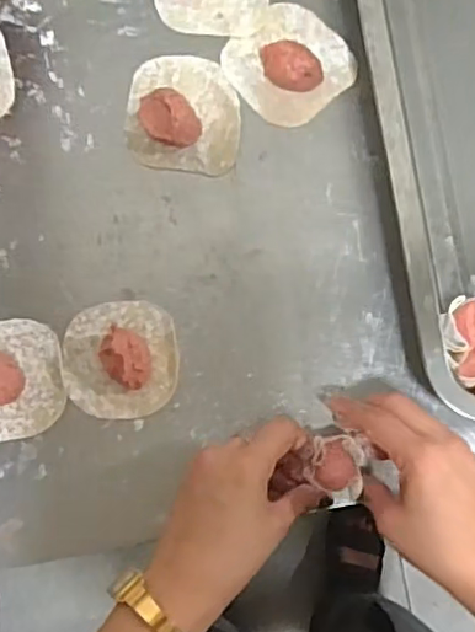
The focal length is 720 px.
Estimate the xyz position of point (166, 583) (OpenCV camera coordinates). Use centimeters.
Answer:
(-3.8, 14.4, 37.1)

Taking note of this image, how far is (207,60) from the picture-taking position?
529 millimetres

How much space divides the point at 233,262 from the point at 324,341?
0.268 ft

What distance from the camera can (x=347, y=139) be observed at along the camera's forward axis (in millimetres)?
520

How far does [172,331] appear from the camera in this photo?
487 mm

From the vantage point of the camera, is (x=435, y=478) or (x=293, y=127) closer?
(x=435, y=478)

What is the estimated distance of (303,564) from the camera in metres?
1.19

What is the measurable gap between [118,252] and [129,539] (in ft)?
0.63

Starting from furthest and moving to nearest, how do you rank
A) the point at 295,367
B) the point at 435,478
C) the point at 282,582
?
the point at 282,582, the point at 295,367, the point at 435,478

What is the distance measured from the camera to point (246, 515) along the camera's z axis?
39.0 cm

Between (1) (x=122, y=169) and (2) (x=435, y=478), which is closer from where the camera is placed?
(2) (x=435, y=478)

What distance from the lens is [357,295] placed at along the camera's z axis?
1.627ft

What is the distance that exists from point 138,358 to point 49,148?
0.534 feet

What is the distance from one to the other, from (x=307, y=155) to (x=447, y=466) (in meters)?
0.24

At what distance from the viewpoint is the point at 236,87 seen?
0.52m

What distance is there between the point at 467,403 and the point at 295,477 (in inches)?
4.55

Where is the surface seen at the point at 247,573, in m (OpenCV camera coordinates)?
(0.006, 0.143, 0.383)

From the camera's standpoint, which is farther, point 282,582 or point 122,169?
point 282,582

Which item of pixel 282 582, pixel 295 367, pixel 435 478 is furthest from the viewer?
pixel 282 582

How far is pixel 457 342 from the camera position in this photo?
18.25 inches

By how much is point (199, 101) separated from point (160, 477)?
0.26 metres

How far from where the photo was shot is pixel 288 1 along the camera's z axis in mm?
541

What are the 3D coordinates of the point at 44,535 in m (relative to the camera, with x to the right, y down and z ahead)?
(-0.128, 0.147, 0.467)
